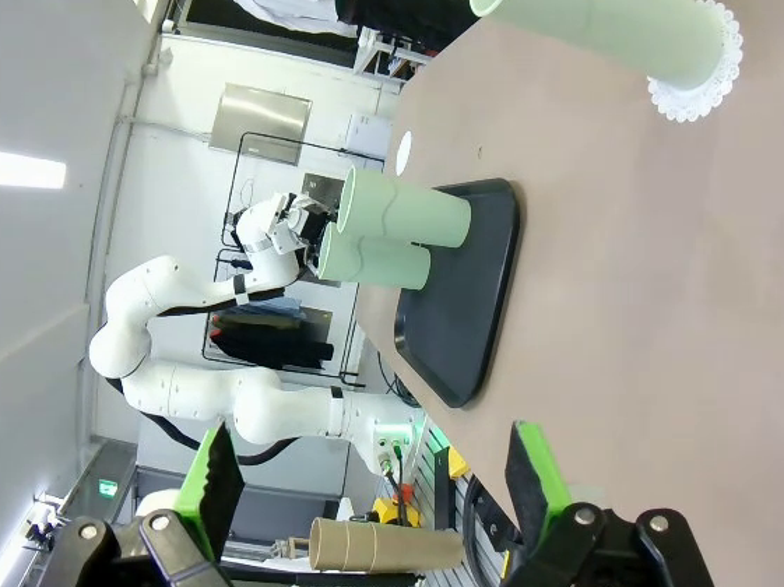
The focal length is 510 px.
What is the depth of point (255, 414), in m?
0.978
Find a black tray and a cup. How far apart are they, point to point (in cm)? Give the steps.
Black tray: pixel (447, 323), depth ≈ 63.7 cm
Cup: pixel (382, 206), depth ≈ 59.6 cm
Gap in the image plane ≈ 16.5 cm
Depth gap = 63.7 − 59.6 = 4.1 cm
Distance = √(gap in the image plane² + depth gap²) = √(16.5² + 4.1²) = 17.0 cm
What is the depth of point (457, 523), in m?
0.821
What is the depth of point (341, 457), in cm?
458.1
